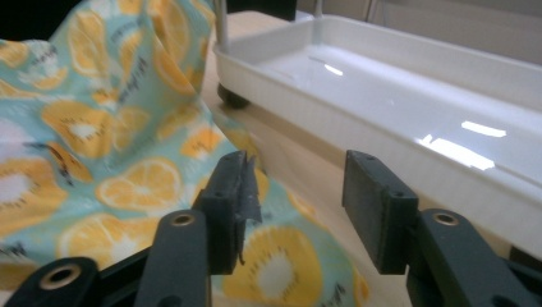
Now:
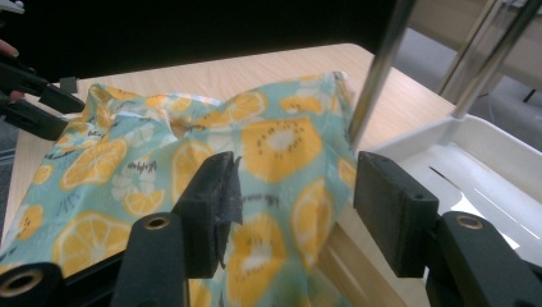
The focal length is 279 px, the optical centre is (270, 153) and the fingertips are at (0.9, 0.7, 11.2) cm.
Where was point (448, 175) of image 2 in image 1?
[327, 61]
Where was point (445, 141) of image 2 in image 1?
[317, 41]
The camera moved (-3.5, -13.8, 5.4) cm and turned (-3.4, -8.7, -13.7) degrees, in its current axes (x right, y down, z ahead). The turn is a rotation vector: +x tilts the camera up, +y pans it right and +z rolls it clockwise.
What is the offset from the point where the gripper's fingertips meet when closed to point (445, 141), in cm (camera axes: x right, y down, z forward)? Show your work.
Match in image 1: (317, 41)
Lens distortion: small
Without the rotation = (317, 41) rotated by (3.4, 8.7, 13.7) degrees = (393, 36)
Disparity in y = 36 − 141 = -105 px
Pixels from centre = 36 − 153 = -117 px
Depth = (focal length × move down − pixels from centre × move ahead) / disparity = (279 × (-13.8) − (-117) × 5.4) / (-105) = (-3850.2 − (-631.8)) / (-105) = -3218.4 / (-105) = 30.7 cm
Right of the camera = (x − centre x) × depth / focal length = (445 − 270) × 30.7 / 279 = 19.3 cm
Down from the camera = (y − centre y) × depth / focal length = (141 − 153) × 30.7 / 279 = -1.3 cm
Offset = (right, down, depth) − fingertips = (19.3, -1.3, 30.7) − (0.9, 0.7, 11.2) = (18.4, -2.0, 19.5) cm
Between the fingers? no
